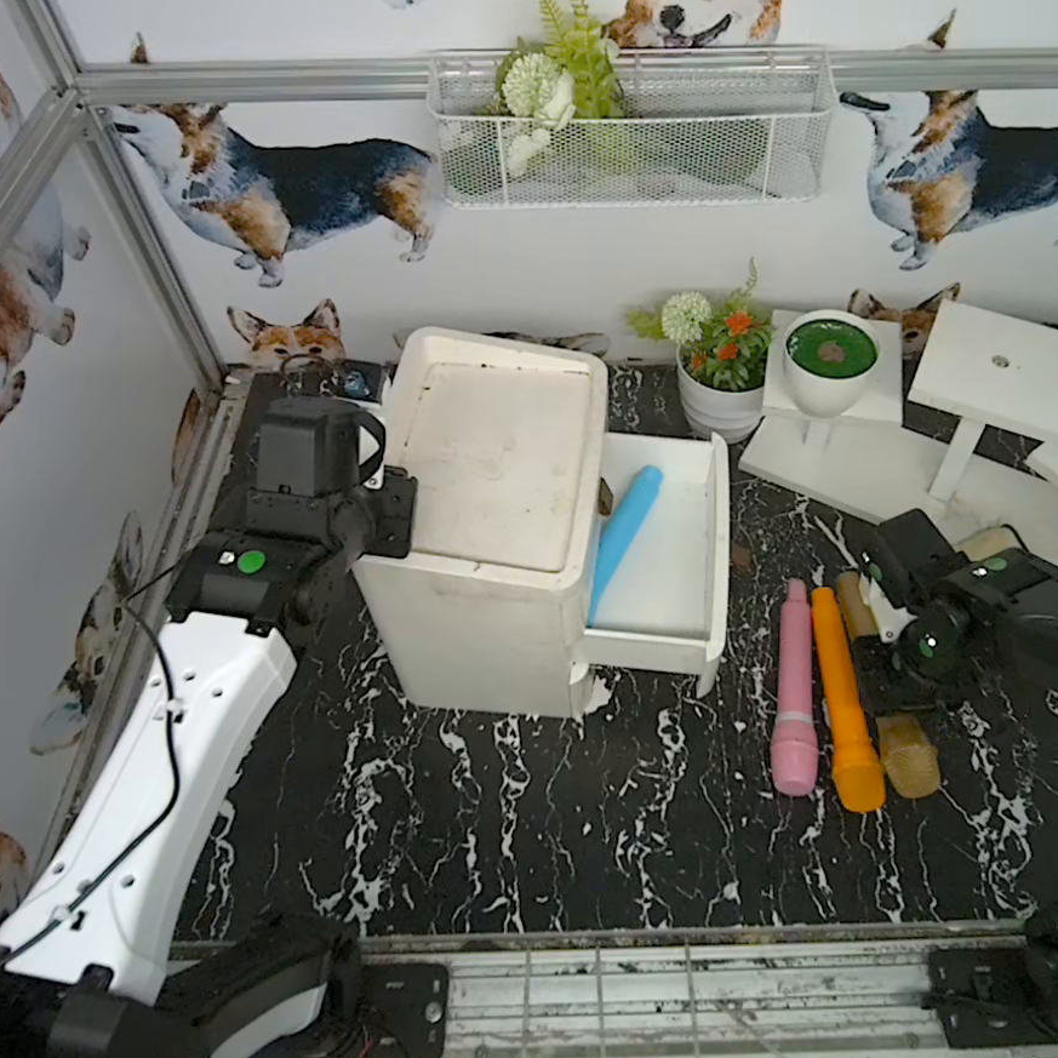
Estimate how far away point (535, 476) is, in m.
0.816
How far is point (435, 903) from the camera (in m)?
0.812
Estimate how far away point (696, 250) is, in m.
1.140
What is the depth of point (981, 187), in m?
1.083
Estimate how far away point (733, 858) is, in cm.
83.6
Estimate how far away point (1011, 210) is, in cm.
110.6
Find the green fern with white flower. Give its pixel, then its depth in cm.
(539, 97), 83.5 cm
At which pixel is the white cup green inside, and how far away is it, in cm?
(829, 358), 92.5 cm
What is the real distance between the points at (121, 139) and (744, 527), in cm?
82.7
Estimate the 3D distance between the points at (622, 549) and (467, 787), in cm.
27.8
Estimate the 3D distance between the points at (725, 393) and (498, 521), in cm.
38.3
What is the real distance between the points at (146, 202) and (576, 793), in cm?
82.0
